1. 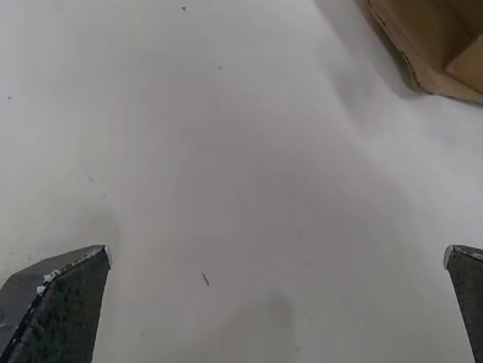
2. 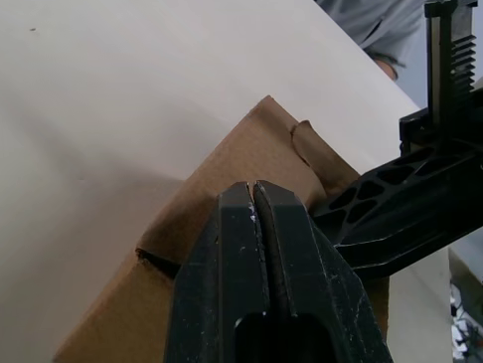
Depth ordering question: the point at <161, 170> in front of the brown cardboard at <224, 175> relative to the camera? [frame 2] No
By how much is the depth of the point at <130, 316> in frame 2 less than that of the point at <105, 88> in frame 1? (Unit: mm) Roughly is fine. 42 mm
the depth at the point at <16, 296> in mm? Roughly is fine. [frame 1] Approximately 68 mm
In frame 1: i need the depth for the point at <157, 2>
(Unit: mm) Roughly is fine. Approximately 143 mm
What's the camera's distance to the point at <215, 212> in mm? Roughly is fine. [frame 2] Approximately 79 mm
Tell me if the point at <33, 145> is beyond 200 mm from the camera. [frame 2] No
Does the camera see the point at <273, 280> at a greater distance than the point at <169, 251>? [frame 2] No
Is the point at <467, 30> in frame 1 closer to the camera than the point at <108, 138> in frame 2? No
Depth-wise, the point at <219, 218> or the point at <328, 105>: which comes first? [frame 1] The point at <219, 218>
